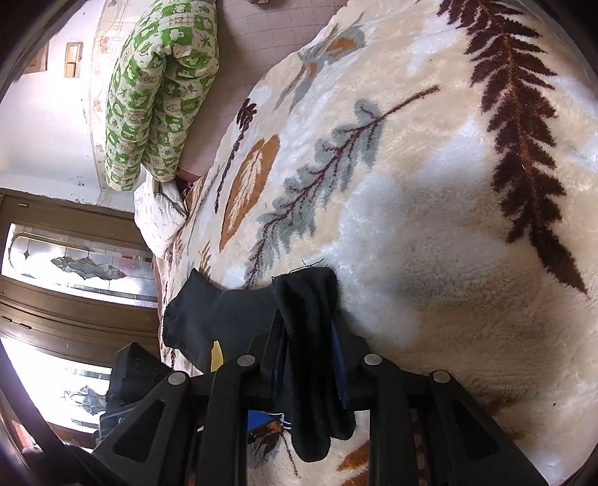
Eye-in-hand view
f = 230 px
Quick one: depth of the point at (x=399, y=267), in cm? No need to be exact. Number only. 9
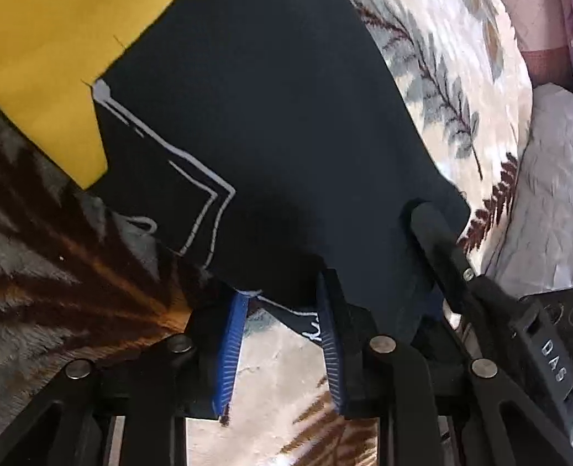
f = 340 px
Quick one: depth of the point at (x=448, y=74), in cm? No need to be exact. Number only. 20
